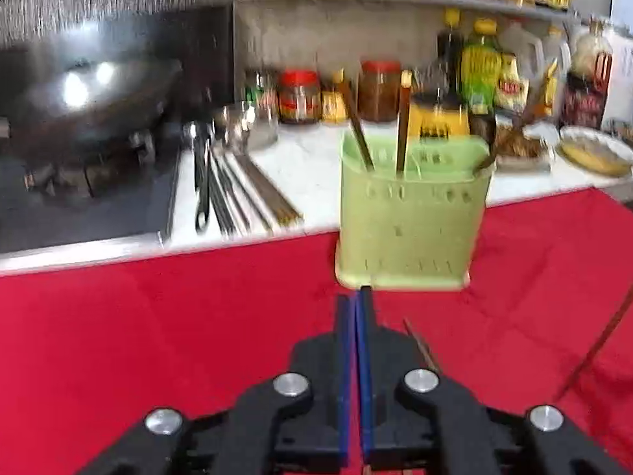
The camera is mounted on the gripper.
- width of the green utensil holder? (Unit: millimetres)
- Looks like 132 mm.
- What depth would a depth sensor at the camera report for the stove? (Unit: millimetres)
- It's 512 mm away.
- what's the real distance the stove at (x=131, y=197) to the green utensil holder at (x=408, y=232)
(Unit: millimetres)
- That's roughly 395 mm.
